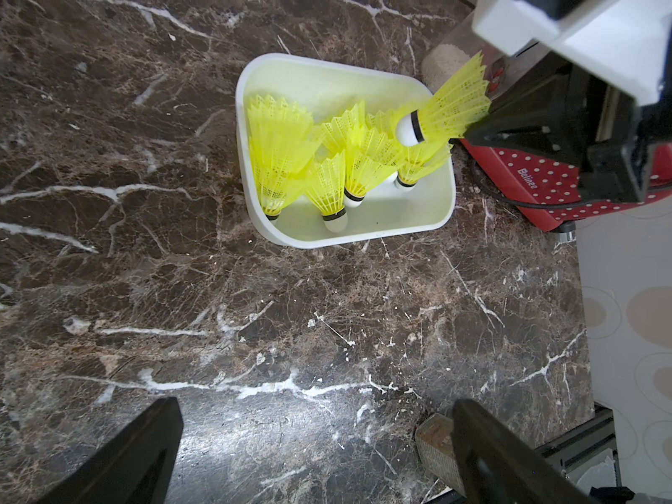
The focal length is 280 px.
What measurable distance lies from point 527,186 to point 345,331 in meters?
0.368

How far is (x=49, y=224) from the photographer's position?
0.202 meters

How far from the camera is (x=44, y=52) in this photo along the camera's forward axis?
209 millimetres

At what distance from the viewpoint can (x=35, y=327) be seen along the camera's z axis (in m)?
0.192

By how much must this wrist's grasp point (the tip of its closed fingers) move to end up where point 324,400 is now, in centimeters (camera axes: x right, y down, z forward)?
(-0.6, 10.0, 20.9)

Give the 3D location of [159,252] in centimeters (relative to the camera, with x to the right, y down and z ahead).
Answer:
(-15.6, 0.1, 23.8)

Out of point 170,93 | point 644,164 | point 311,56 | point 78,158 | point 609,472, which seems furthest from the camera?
point 609,472

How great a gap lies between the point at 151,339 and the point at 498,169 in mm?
502

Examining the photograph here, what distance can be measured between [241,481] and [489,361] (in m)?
0.374

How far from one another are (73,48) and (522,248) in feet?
2.100

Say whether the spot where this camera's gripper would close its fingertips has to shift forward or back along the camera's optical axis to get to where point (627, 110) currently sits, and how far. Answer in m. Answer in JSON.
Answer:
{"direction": "forward", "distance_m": 0.053}

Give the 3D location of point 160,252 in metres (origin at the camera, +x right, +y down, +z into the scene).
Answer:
(-0.156, 0.001, 0.238)

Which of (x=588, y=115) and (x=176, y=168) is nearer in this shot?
(x=588, y=115)

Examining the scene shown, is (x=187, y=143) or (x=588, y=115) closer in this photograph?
(x=588, y=115)

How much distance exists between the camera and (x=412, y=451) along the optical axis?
1.174 feet

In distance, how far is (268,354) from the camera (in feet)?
0.912

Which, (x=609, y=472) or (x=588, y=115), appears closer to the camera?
(x=588, y=115)

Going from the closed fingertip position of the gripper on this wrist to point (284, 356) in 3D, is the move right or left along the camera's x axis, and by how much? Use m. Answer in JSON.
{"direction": "left", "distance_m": 0.047}

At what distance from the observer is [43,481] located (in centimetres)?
18.7

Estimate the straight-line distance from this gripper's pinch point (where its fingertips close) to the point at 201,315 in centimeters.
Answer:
19.4

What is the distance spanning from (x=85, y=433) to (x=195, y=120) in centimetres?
26.4

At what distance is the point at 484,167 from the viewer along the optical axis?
462 millimetres

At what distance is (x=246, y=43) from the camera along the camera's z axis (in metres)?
0.298

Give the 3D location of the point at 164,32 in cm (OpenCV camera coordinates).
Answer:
(-16.4, -19.6, 25.7)

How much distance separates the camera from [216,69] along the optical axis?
0.279 m

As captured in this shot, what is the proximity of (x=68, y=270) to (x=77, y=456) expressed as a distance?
0.132 meters

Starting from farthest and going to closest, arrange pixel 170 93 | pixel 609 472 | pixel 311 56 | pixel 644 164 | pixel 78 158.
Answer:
pixel 609 472, pixel 311 56, pixel 170 93, pixel 78 158, pixel 644 164
